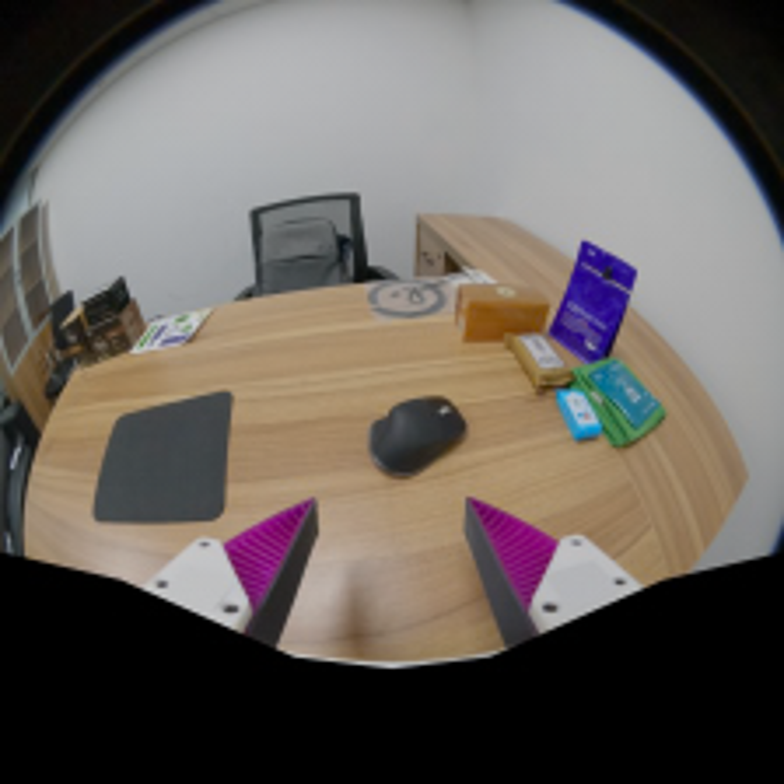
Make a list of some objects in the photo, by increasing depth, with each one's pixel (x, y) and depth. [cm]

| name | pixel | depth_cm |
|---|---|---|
| black computer mouse | [411, 435] | 31.8 |
| black mouse pad | [169, 460] | 32.2 |
| green packet | [617, 428] | 33.8 |
| blue small packet | [628, 397] | 35.8 |
| blue small packet | [575, 407] | 36.4 |
| brown snack package | [547, 365] | 40.7 |
| purple pouch | [596, 295] | 41.7 |
| brown cardboard box | [484, 309] | 46.0 |
| black office chair | [299, 243] | 91.4 |
| gray backpack | [299, 253] | 92.8 |

